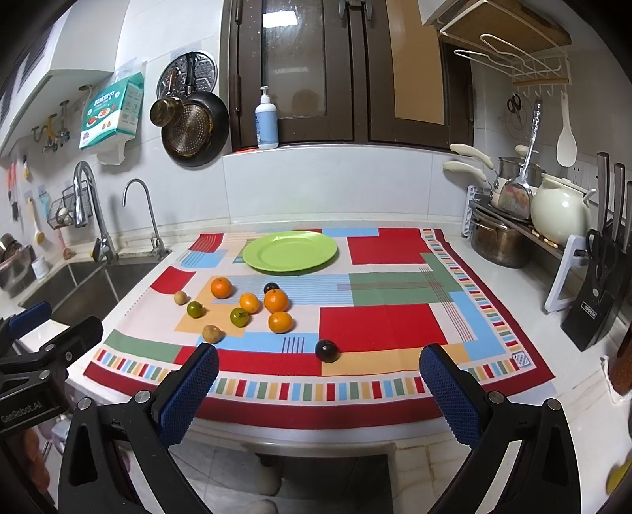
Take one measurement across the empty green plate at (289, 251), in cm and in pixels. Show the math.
Real size ≈ 21.8 cm
Edge pixels: (243, 258), (337, 245)
Apparent size = √((337 - 243)² + (258 - 245)²) = 95 px
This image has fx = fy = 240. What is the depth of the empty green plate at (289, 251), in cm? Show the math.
Depth = focal length · real size / apparent size = 240 · 21.8 / 95 = 55.1 cm
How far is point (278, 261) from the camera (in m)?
0.534
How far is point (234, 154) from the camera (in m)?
0.584
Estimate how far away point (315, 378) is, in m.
0.271
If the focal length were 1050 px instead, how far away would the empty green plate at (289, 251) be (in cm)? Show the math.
Depth = focal length · real size / apparent size = 1050 · 21.8 / 95 = 240.9 cm
